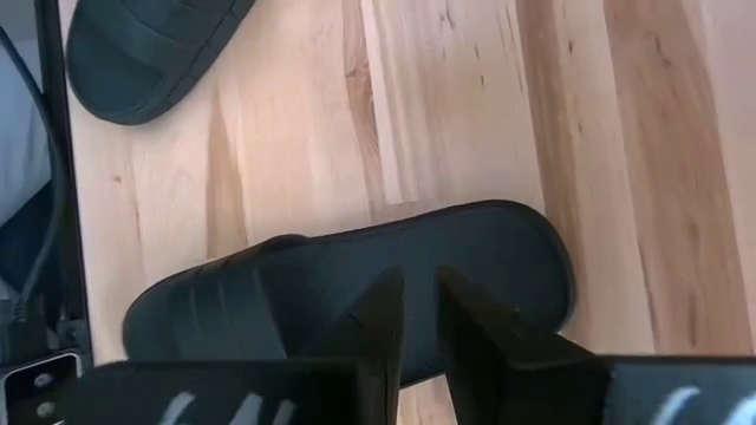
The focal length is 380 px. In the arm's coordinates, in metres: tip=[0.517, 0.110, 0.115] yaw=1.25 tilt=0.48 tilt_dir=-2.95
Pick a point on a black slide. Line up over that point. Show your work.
Black slide: at (248, 307)
Going straight down, the gripper lands at: (451, 257)
Error right in the image ≈ -0.088 m
Error up in the image ≈ -0.022 m
Image right, in the arm's axes = (cos(yaw), sin(yaw)) = (cos(1.25), sin(1.25)) = (0.315, 0.949)
Image up, in the arm's axes = (-sin(yaw), cos(yaw)) = (-0.949, 0.315)
Move = error right × image right + error up × image up = -0.088 × (0.315, 0.949) + (-0.022) × (-0.949, 0.315) = (-0.007, -0.090) m
New position = tip + move = (0.517, 0.110) + (-0.007, -0.090) = (0.510, 0.020) m
Length of the move = √((-0.007)² + (-0.090)²) = 0.090 m
Already lined up (within 0.02 m)? 0.090 ≥ 0.02, so no
